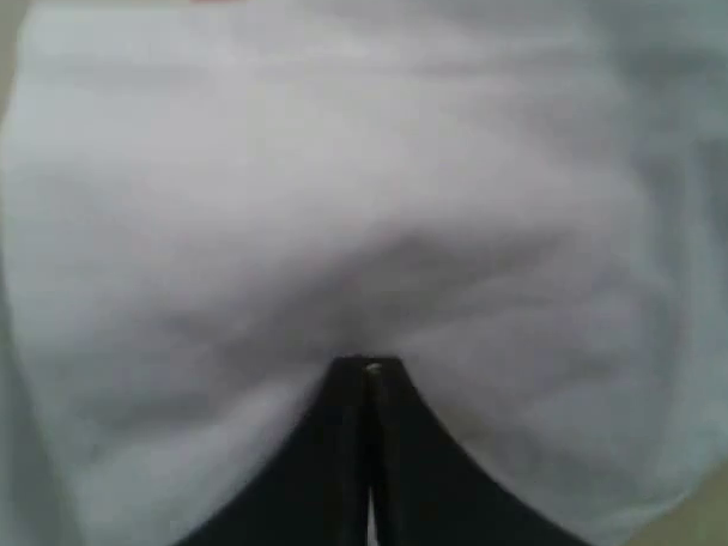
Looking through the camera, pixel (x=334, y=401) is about 9.7 cm away.
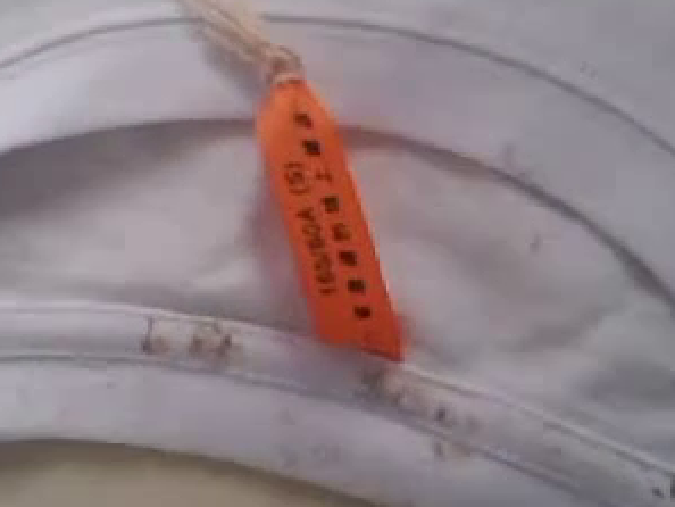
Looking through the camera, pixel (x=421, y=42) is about 19.5 cm away.
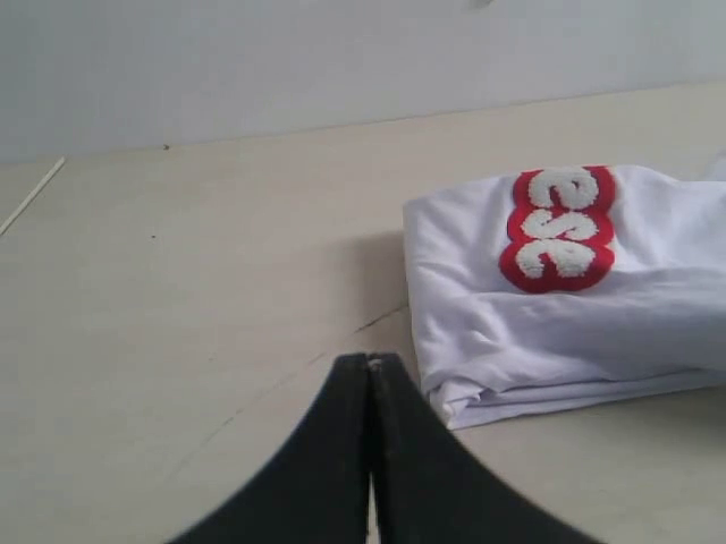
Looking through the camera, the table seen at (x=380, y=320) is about 39.2 cm away.
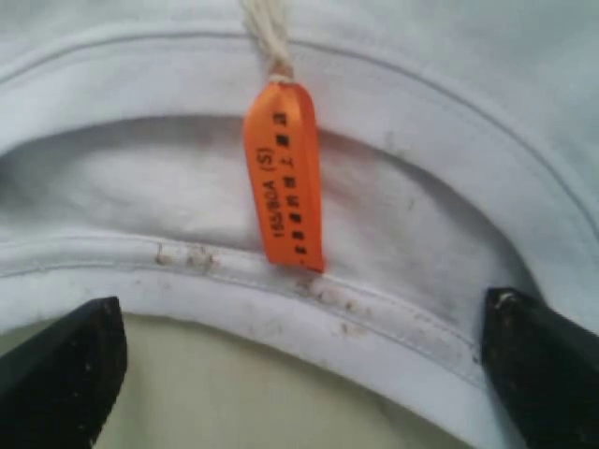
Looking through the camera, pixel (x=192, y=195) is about 12.0 cm away.
